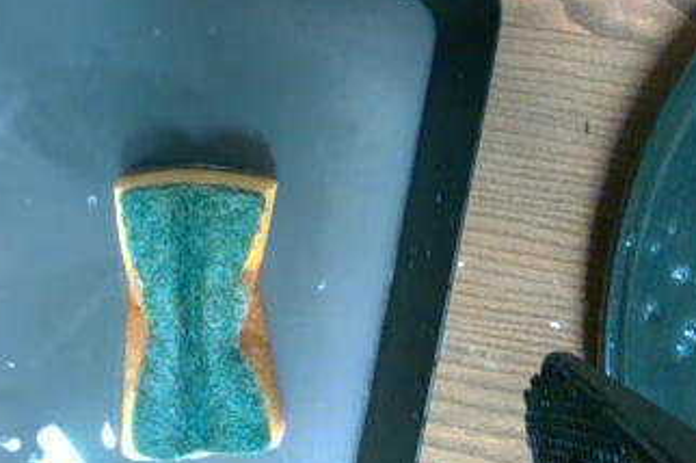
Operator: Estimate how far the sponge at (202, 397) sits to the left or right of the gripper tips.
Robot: 1.4cm left
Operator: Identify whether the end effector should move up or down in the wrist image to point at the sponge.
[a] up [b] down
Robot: [b]
